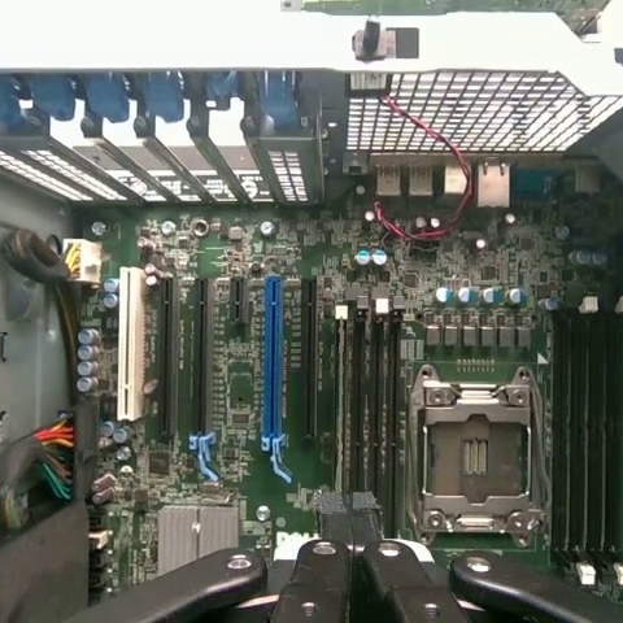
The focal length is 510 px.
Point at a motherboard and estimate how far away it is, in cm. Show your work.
Location: (279, 357)
Edges: (83, 384), (618, 384)
Span in the image = 618 - 83 = 535 px
True span: about 30.8 cm
Distance from the camera = focal length * true span / span in the image = 510 * 30.8 / 535 = 29.4 cm
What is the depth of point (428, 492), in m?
0.29
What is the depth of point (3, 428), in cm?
24.5
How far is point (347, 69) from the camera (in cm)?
15.0
